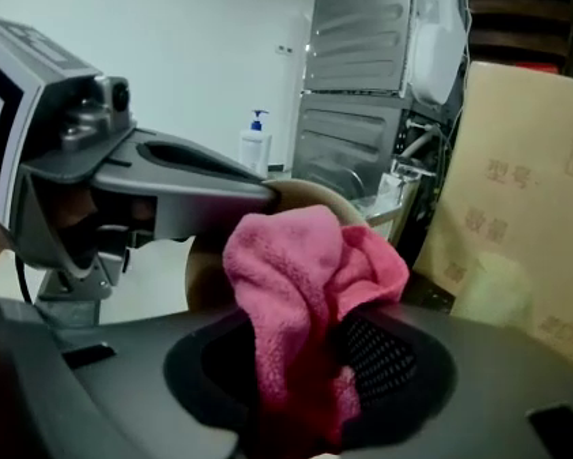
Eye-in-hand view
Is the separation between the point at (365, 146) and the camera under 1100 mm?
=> yep
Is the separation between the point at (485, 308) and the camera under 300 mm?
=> yep
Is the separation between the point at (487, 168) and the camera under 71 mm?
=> nope
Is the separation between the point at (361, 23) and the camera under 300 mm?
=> nope
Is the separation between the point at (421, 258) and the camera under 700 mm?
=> yep
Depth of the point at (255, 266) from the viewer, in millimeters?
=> 90 mm
